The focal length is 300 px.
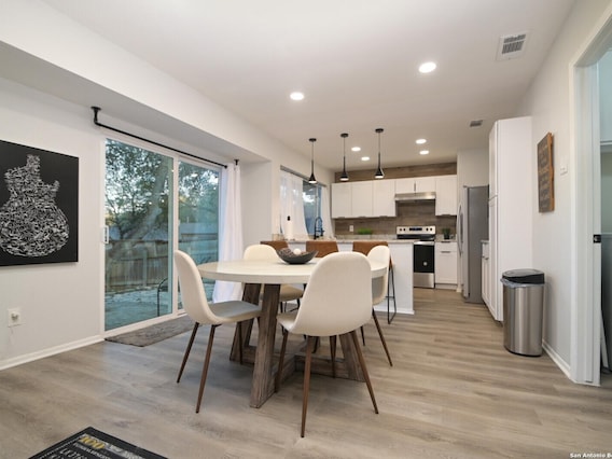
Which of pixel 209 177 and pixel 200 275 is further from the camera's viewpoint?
pixel 209 177

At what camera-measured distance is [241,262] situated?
240cm

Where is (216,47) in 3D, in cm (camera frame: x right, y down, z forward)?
(-74, -150, 256)

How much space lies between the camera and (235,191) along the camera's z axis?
15.2ft

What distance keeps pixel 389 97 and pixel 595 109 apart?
1899 millimetres

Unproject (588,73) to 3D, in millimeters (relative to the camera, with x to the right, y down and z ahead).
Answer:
(1826, -1004, 1884)

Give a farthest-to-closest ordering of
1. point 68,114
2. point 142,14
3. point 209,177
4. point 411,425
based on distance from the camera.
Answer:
point 209,177 → point 68,114 → point 142,14 → point 411,425

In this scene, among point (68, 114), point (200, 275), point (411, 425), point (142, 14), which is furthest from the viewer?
point (68, 114)

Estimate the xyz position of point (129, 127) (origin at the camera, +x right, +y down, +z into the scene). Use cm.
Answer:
(-182, -106, 326)

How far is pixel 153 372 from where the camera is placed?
2241 millimetres

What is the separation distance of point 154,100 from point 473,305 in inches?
179

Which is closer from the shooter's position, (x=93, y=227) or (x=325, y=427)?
(x=325, y=427)

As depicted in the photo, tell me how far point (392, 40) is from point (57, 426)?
10.8 ft

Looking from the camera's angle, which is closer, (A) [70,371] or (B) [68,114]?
(A) [70,371]

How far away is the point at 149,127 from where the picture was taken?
335 centimetres

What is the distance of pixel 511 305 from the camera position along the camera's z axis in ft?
8.05

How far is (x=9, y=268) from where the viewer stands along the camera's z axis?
7.99 ft

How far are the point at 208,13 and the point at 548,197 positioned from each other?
9.47ft

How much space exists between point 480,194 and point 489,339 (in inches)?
88.5

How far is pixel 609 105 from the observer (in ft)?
7.08

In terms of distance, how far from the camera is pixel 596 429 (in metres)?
1.44

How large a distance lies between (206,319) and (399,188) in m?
5.33

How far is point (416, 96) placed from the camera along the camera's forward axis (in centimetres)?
333
